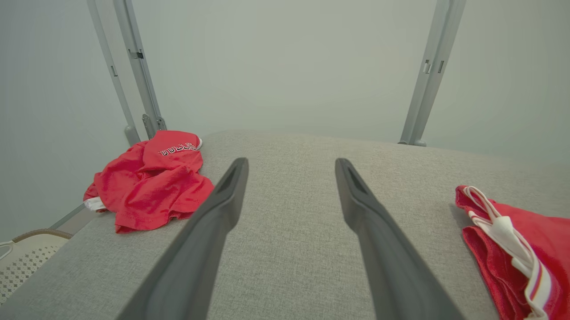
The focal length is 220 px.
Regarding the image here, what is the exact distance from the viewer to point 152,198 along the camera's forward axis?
276 mm

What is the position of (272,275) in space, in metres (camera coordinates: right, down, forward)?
(-0.012, 0.121, 0.213)

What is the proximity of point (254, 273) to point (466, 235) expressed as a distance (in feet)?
0.768

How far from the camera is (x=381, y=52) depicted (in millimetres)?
630

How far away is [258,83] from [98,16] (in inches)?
20.93

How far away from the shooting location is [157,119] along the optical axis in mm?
938

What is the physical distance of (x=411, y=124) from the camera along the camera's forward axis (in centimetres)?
71.4

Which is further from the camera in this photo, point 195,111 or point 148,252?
point 195,111

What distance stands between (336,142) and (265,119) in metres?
0.431

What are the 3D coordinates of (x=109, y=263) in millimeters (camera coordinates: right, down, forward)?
(-190, 120, 228)

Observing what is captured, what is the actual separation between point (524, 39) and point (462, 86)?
17.7 cm

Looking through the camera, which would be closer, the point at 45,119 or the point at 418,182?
the point at 418,182

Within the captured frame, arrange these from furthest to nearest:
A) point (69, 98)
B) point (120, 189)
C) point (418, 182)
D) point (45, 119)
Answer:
point (69, 98), point (45, 119), point (418, 182), point (120, 189)

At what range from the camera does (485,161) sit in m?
0.392

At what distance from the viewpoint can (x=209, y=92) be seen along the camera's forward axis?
82.6 cm

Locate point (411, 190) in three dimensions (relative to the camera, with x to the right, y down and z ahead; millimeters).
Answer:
(182, 53, 309)

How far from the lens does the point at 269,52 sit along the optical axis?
70.3 centimetres

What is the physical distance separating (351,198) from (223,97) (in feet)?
2.673

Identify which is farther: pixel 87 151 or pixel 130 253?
pixel 87 151

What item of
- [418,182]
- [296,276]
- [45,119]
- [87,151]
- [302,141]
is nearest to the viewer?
[296,276]

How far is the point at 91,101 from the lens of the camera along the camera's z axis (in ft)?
2.174

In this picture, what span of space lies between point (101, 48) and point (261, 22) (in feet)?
1.690

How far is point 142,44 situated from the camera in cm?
78.7
